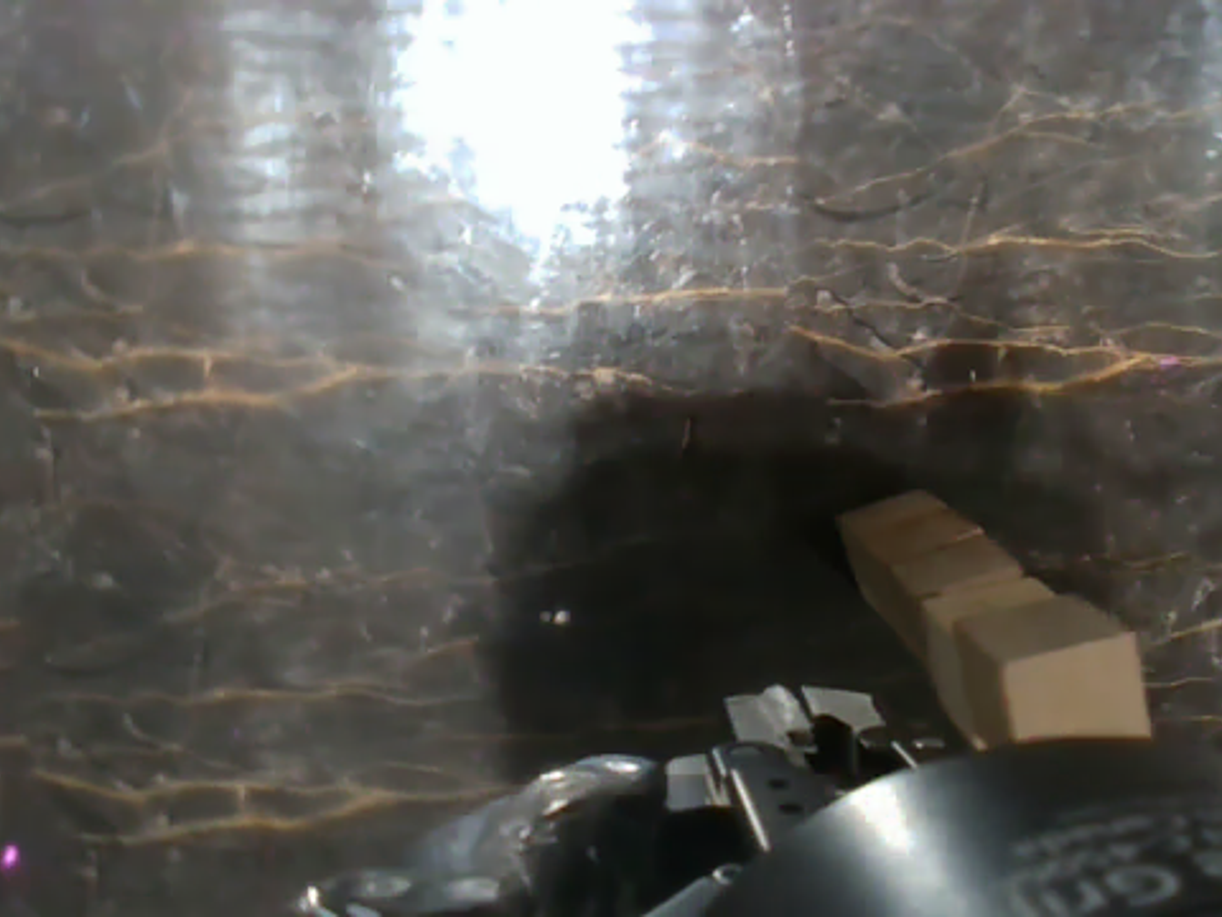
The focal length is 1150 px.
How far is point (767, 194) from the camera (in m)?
0.366
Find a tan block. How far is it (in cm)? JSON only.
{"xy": [1047, 653], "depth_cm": 25.1}
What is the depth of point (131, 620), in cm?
38.5
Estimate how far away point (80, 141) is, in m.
0.356
